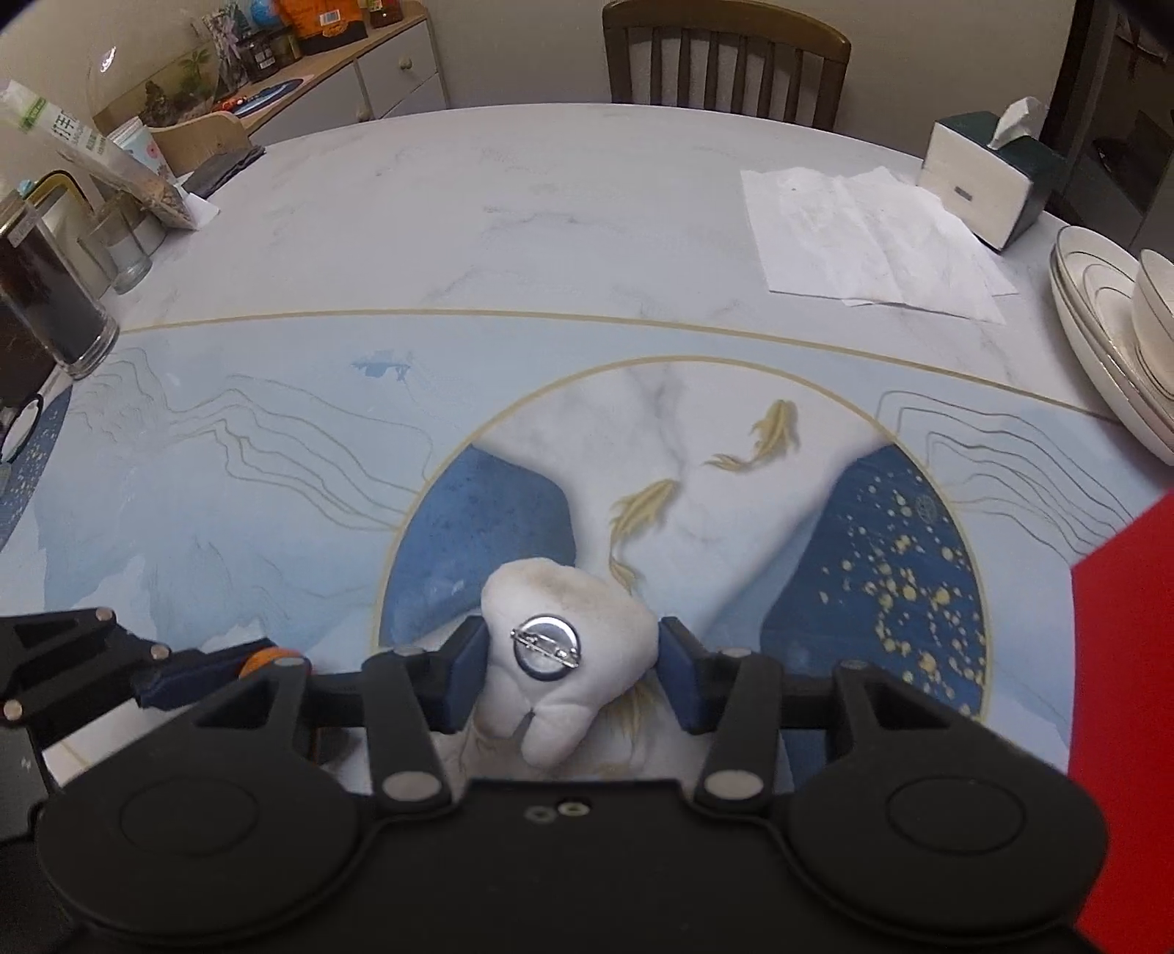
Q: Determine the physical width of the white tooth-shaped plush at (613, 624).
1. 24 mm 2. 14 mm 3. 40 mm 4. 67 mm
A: 3.
